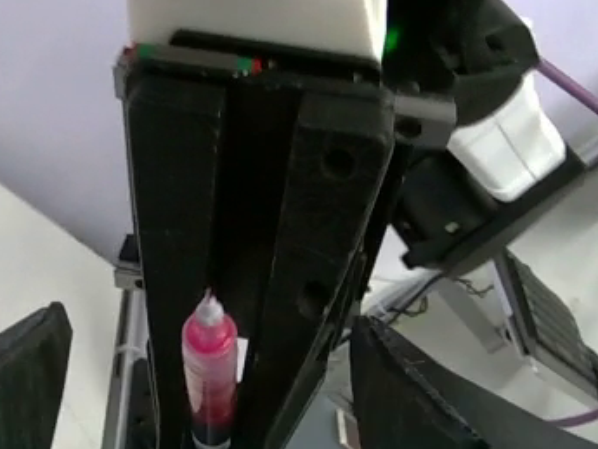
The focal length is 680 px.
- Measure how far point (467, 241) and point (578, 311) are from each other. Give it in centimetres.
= 80.3
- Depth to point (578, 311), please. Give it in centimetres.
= 120.7
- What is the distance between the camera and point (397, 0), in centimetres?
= 25.5
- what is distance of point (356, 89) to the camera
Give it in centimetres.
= 15.0
